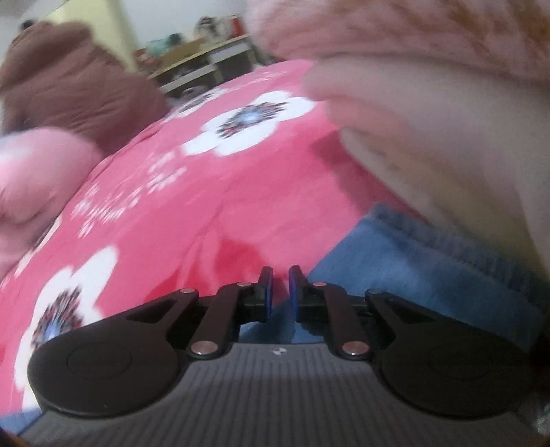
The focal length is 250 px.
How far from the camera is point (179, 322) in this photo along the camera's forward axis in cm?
6.8

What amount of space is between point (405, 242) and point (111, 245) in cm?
30.3

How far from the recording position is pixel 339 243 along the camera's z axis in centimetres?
16.1

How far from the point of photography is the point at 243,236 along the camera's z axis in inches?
8.22

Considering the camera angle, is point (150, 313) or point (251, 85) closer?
point (150, 313)

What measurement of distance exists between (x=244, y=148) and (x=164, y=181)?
124mm

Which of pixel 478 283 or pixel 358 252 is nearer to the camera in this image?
pixel 478 283

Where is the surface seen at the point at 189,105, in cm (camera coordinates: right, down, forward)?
(-30.2, -35.6, 77.8)

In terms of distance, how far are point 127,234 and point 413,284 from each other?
293 mm

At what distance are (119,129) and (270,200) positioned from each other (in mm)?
743

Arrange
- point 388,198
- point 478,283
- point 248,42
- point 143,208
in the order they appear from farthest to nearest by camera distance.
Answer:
point 248,42 > point 143,208 > point 388,198 > point 478,283

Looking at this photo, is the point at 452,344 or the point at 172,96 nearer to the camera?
the point at 452,344

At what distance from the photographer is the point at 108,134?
678mm

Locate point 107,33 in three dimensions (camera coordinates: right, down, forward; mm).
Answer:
(-1231, -1271, 1183)

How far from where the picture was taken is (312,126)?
1.054 feet

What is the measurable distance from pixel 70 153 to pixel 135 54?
58.45 inches

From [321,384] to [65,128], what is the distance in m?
0.927

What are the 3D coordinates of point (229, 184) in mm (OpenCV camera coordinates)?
(-53, -29, 274)

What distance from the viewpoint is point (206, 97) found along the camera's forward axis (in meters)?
0.756

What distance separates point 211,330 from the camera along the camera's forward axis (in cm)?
6.4

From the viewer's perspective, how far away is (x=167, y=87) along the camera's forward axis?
1.591 metres

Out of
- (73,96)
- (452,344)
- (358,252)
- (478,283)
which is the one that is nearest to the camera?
(452,344)

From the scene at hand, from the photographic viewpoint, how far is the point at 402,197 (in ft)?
0.600
